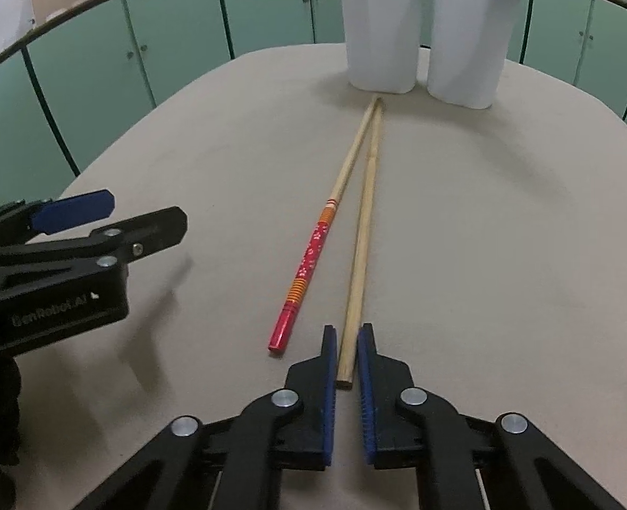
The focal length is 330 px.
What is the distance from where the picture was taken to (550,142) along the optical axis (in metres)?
0.21

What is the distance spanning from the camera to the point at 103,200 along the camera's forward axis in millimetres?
179

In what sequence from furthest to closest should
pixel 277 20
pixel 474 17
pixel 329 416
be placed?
pixel 277 20, pixel 474 17, pixel 329 416

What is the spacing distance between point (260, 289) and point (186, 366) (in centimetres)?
4.9

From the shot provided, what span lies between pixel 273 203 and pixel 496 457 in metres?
0.17

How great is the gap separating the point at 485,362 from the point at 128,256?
0.15 metres

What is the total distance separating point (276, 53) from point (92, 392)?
447 millimetres

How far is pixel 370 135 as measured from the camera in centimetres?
22.6

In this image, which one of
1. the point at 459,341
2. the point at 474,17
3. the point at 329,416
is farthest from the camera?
the point at 474,17

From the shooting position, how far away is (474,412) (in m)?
0.10

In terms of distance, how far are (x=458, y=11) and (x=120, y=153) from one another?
0.33m

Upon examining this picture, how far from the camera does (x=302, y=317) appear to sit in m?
0.14

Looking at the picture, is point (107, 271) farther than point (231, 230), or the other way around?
point (231, 230)

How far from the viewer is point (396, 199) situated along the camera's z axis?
178mm

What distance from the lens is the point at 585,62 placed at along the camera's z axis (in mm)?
1116

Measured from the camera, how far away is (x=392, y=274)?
5.77 inches

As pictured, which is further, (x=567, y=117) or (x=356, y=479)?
(x=567, y=117)

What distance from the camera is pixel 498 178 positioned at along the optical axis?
7.18 inches

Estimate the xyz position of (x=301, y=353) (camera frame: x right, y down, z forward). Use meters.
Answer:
(-0.005, 0.040, 0.127)

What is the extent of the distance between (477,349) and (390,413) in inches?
2.44

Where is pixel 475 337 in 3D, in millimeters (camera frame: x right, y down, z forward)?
(66, 35, 120)

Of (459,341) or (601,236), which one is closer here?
(459,341)

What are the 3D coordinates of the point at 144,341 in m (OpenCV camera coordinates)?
(-0.082, 0.041, 0.139)
